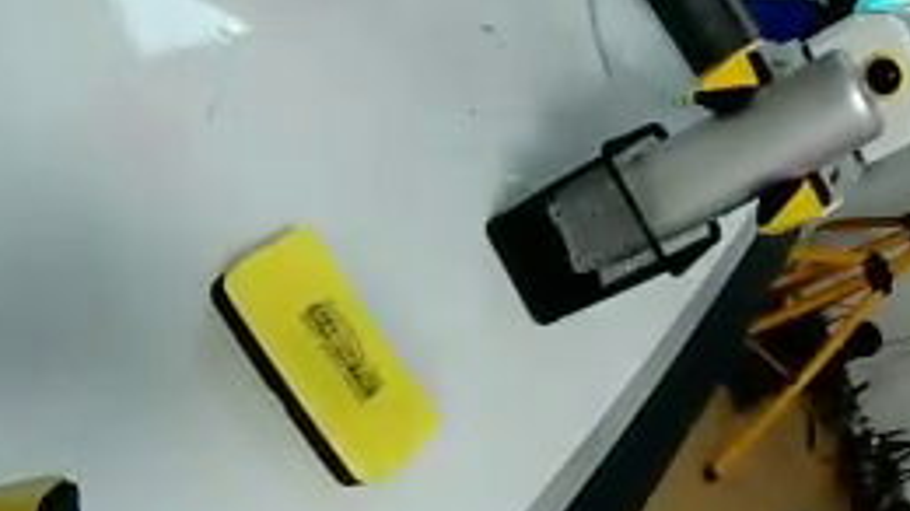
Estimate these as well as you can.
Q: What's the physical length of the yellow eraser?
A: 0.11m
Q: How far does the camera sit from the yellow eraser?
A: 0.30m
